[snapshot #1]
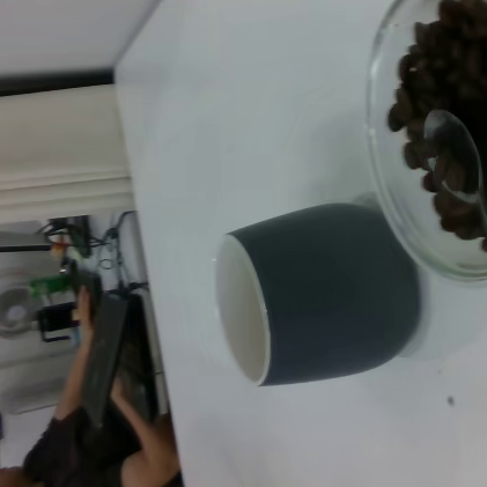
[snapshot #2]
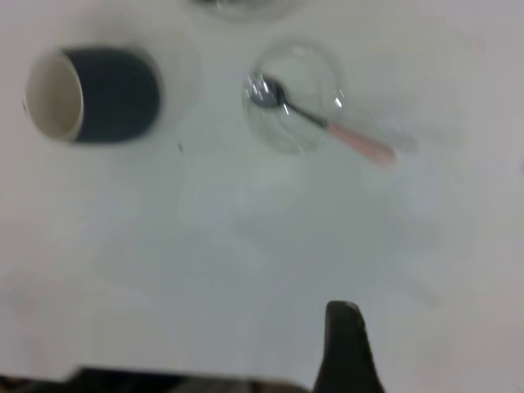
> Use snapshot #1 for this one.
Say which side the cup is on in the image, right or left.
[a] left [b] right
b
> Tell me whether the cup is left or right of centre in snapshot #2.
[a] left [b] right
a
